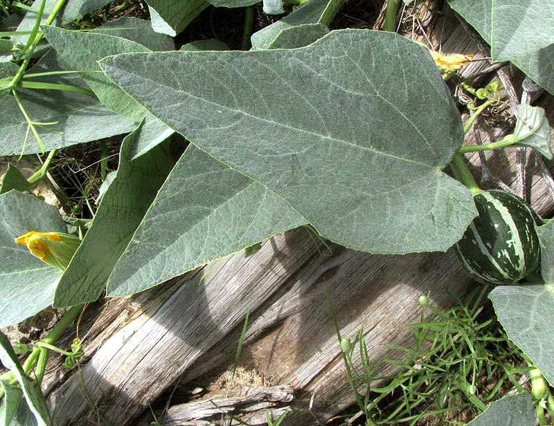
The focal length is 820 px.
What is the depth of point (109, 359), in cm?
80.3
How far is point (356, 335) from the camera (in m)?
0.782
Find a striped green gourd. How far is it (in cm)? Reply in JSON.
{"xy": [500, 240], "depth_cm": 64.0}
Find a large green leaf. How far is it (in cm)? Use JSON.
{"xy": [323, 132], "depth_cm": 57.0}
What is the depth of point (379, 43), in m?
0.584
